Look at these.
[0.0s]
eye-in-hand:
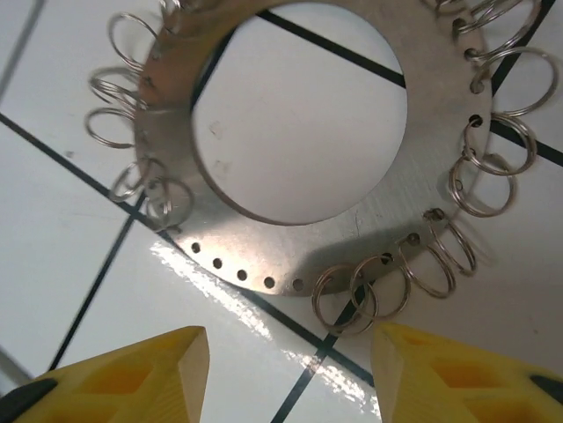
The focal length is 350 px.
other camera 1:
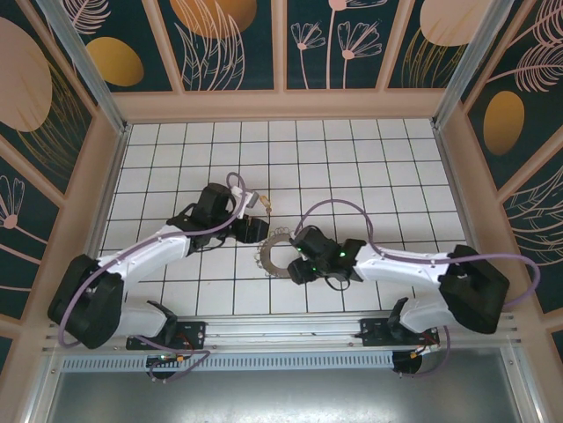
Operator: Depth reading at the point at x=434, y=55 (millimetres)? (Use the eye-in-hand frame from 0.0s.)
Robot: 123
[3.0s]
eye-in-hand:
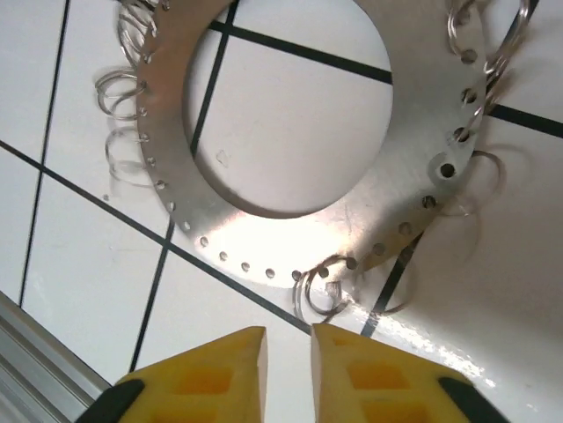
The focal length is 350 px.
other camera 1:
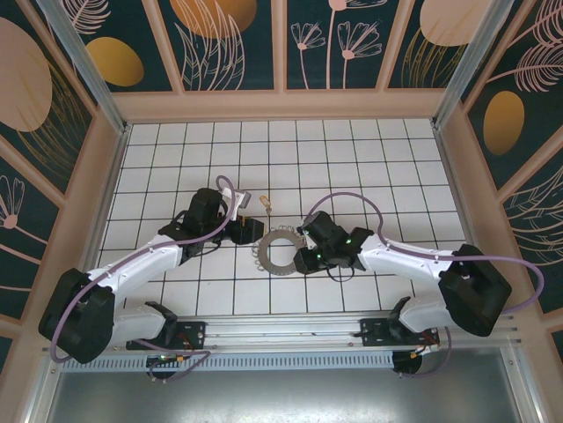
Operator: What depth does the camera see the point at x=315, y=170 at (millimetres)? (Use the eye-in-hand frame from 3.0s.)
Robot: 133
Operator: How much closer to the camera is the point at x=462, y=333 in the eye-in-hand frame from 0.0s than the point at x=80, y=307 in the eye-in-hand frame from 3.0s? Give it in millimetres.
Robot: 82
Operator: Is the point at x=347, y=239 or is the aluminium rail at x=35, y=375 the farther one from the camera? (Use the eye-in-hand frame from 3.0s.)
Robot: aluminium rail at x=35, y=375
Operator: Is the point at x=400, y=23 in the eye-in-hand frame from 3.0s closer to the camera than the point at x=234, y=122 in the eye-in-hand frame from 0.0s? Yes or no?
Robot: Yes.
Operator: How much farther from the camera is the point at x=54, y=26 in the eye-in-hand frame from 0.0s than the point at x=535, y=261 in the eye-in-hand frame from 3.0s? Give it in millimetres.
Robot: 59
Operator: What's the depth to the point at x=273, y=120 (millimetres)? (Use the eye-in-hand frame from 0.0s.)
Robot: 139
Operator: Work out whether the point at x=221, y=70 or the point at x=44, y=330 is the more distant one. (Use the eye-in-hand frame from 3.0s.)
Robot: point at x=44, y=330
